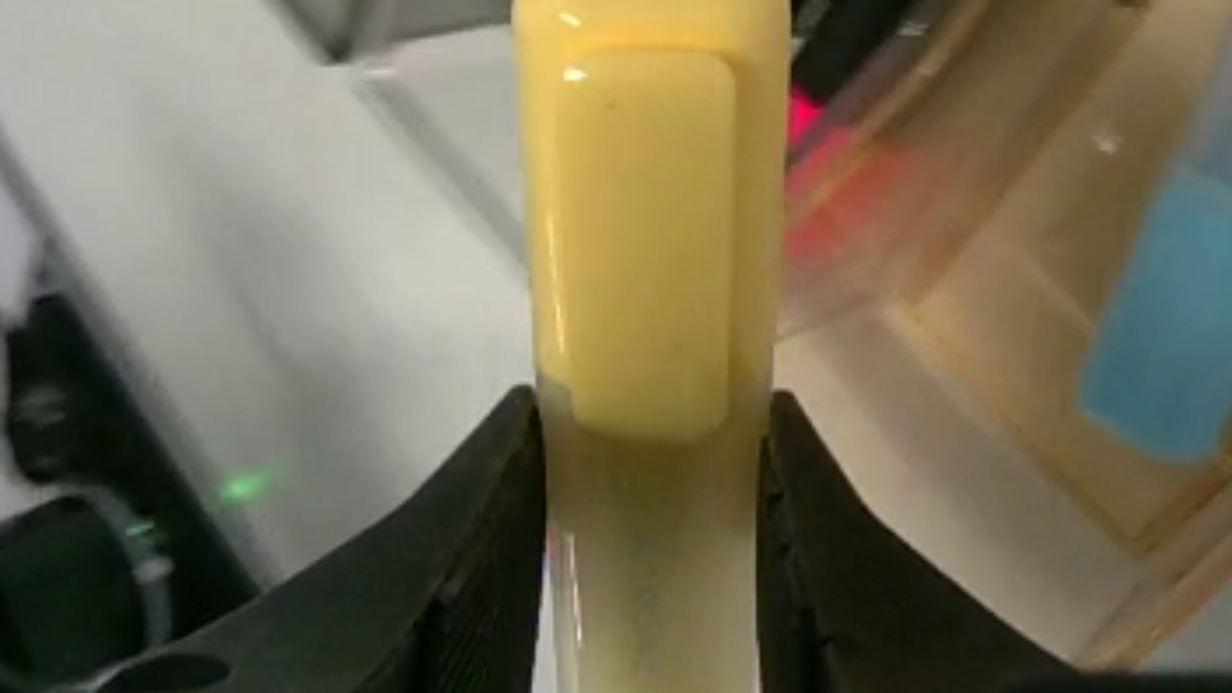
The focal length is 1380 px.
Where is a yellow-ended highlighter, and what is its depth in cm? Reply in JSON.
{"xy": [656, 47], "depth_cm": 11.4}
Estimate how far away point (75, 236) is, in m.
0.483
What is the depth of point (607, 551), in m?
0.142
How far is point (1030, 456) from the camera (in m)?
0.253
